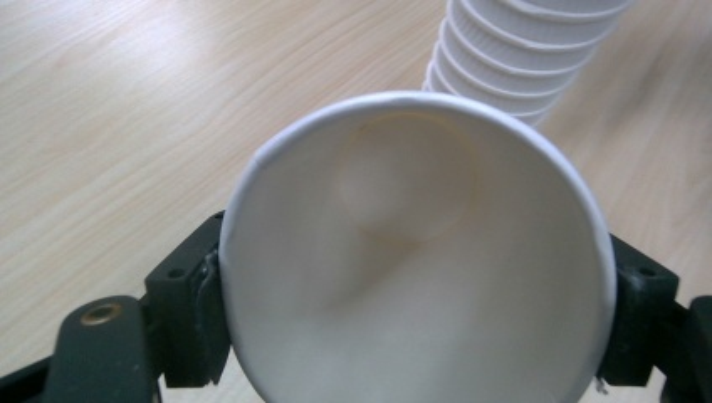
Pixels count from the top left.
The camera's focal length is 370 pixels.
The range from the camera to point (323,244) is 4.8 in.
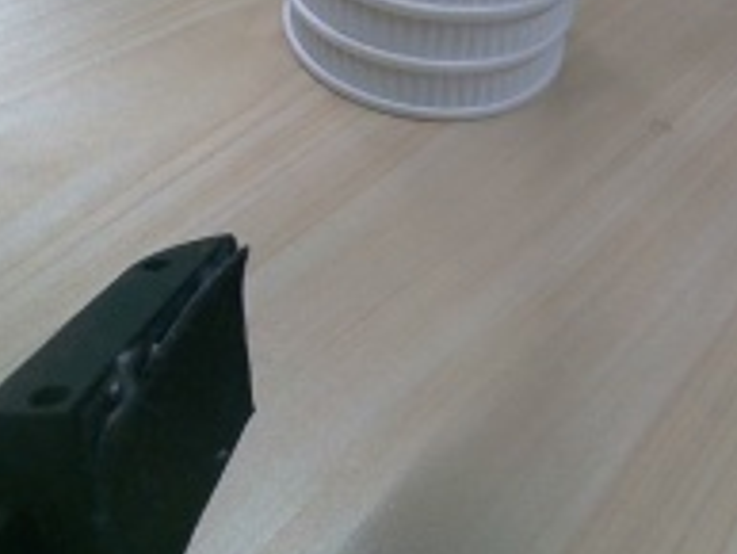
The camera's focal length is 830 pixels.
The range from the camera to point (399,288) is 7.0 in.
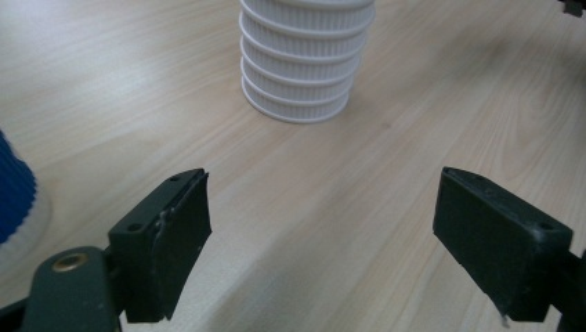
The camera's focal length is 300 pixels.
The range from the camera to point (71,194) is 6.0 in.
